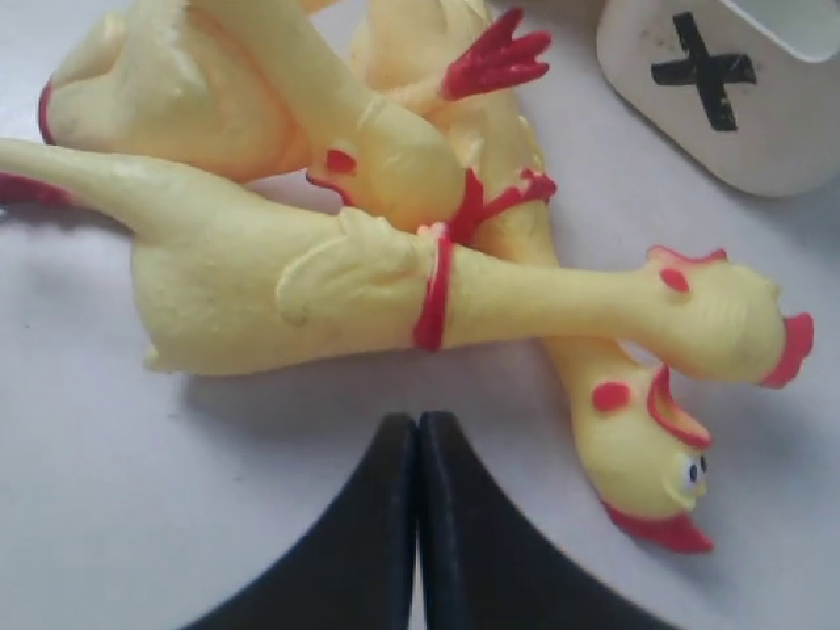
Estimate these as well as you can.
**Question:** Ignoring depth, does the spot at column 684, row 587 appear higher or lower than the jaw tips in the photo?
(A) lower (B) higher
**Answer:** (A)

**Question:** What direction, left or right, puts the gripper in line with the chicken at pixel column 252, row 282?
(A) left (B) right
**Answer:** (A)

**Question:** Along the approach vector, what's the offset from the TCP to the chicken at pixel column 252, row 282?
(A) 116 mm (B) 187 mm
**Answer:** (A)

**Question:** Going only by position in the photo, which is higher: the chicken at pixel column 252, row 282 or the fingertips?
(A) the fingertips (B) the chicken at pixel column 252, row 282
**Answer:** (B)

